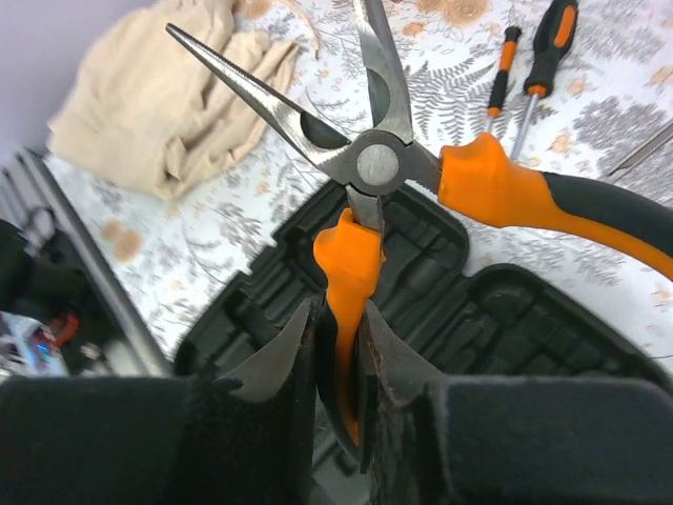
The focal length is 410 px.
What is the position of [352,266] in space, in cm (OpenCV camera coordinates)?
(0.3, 0.2, 10.3)

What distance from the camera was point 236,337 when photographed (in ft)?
1.164

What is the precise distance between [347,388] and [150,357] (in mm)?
347

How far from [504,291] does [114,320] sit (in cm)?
38.2

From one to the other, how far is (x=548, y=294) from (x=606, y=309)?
5.0 centimetres

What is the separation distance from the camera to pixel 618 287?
28.8 cm

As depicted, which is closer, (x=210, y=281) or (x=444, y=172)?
(x=444, y=172)

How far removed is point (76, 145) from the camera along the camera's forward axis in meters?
0.533

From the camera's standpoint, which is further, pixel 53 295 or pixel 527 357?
pixel 53 295

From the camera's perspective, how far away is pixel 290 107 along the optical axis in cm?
9.5

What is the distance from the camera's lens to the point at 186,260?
430 millimetres

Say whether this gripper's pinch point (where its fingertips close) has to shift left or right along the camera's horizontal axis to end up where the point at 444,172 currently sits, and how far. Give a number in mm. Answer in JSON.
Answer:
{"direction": "right", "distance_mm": 24}

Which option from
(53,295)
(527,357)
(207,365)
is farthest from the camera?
(53,295)

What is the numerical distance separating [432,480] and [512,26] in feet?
1.454

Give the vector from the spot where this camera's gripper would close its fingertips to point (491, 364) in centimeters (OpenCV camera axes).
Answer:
(10.5, 5.5, 13.4)

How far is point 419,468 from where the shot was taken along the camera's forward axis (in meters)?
0.043

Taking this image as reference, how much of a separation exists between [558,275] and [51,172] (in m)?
0.651

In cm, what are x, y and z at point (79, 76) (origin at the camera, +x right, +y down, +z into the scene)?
(-34.7, -24.1, 54.2)

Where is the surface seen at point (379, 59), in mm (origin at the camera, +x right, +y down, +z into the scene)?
(8, -42, 87)

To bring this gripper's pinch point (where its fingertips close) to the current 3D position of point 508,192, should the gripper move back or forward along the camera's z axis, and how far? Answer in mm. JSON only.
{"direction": "back", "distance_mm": 64}

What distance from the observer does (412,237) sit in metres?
0.345

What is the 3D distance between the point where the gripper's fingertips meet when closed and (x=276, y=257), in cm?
21.4

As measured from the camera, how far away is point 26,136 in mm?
610

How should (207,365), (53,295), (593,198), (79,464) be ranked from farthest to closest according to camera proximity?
(53,295), (207,365), (593,198), (79,464)

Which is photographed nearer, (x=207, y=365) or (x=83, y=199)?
(x=207, y=365)

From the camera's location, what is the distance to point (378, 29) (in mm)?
87

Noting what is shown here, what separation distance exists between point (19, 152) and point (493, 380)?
784 mm
